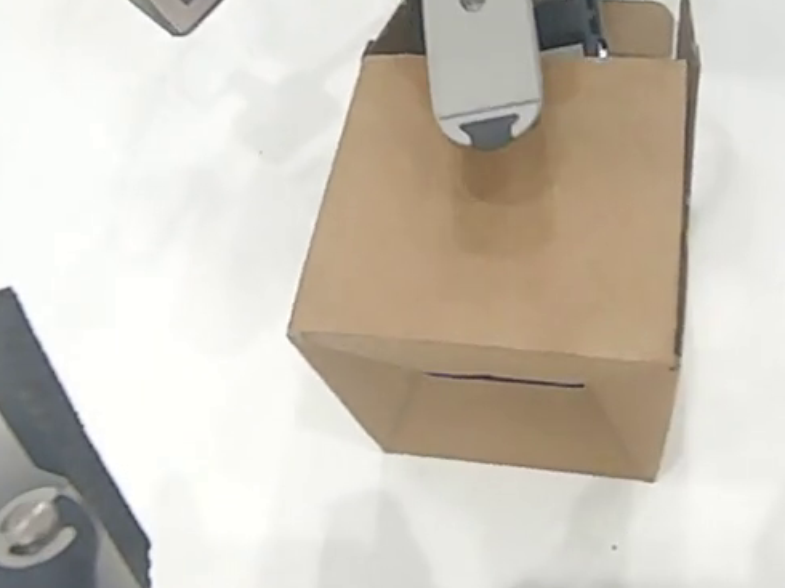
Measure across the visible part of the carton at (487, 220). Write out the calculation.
Actual size ≈ 8.4 cm
Edges: (320, 205), (687, 239)
Apparent size = √((687 - 320)² + (239 - 205)²) = 369 px
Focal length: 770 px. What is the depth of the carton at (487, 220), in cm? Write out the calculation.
Distance from the camera = focal length × actual size / apparent size = 770 × 8.4 / 369 = 17.5 cm
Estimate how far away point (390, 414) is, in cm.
20.5
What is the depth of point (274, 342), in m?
0.255
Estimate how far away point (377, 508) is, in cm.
22.4
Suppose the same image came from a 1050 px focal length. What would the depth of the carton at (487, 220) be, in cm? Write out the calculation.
Distance from the camera = focal length × actual size / apparent size = 1050 × 8.4 / 369 = 23.9 cm
